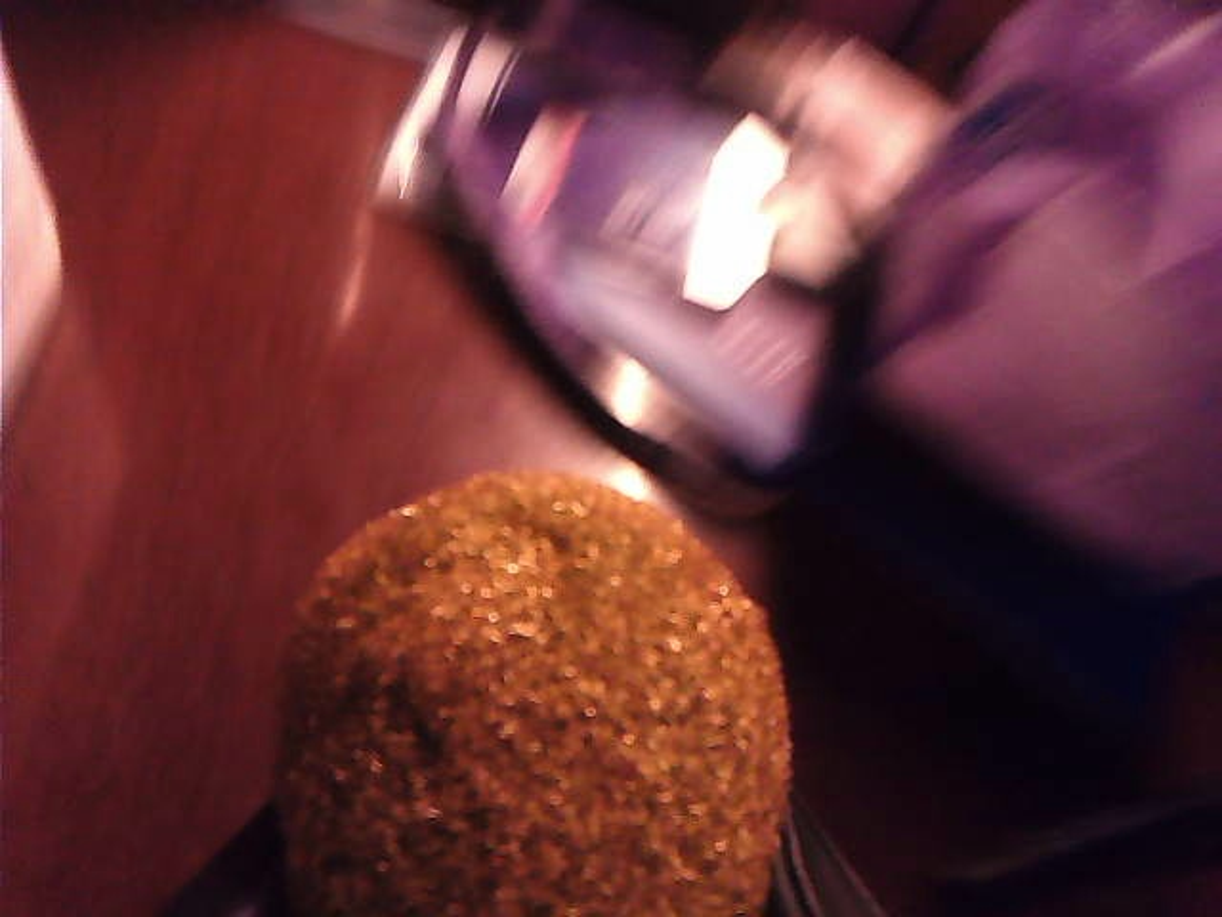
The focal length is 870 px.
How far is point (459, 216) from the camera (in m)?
0.24
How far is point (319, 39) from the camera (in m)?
0.26
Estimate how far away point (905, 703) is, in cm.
21.6
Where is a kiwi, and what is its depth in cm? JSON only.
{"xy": [537, 709], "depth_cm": 8.2}
